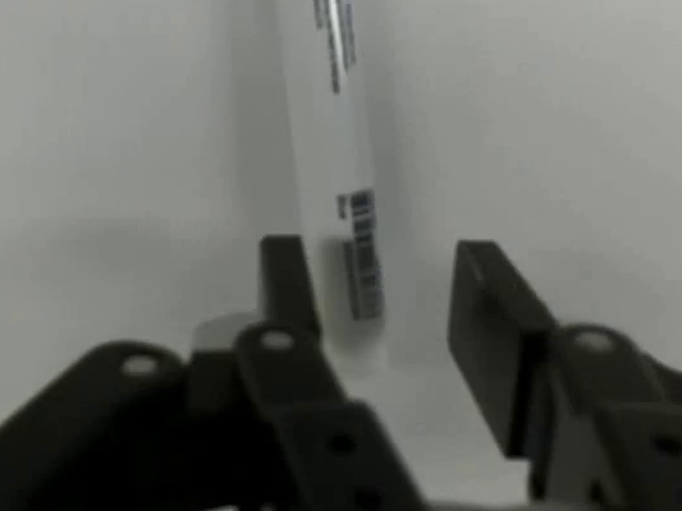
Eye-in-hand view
Q: I'm trying to figure out how much farther back the slim white plastic pen at <321, 49> is than the surface at <330, 377>. Any idea, in centimetres?
A: 5.7
Q: Say the depth of the surface at <100, 420>. Use centimetres.
A: 10.7
Q: Is the surface at <215, 372> or is the surface at <32, 295> the farther one from the camera?
A: surface at <32, 295>
Q: Calculate the distance from the surface at <375, 30> to the slim white plastic pen at <321, 49>. Use centimetres.
A: 1.8
